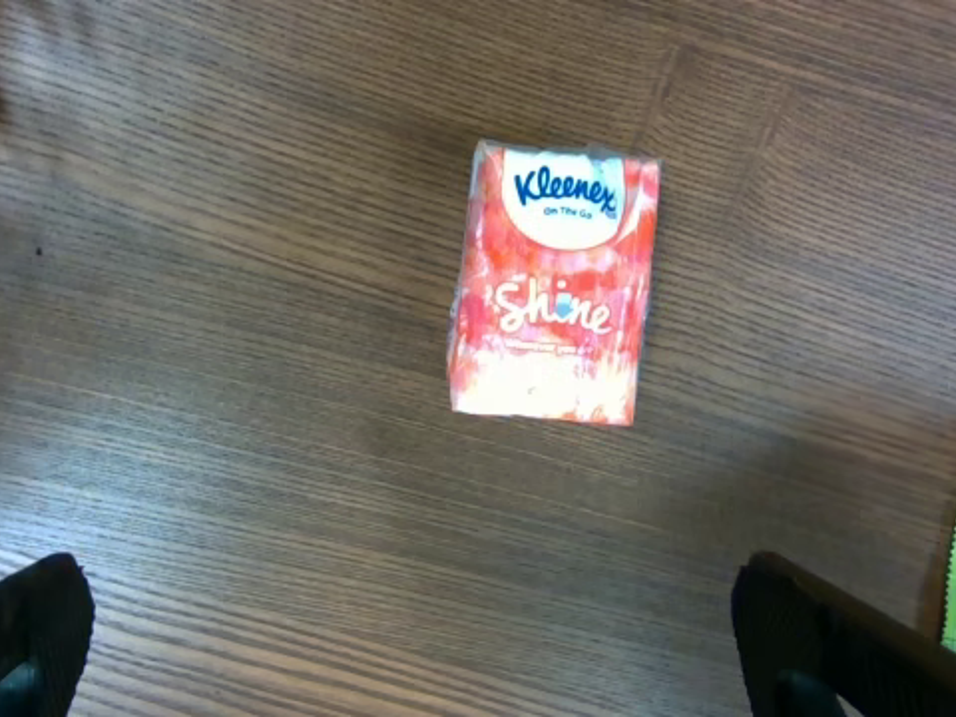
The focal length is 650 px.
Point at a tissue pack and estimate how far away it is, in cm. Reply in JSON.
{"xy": [558, 281], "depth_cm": 17.4}
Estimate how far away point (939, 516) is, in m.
0.231
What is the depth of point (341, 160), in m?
0.197
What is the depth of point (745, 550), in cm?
23.2
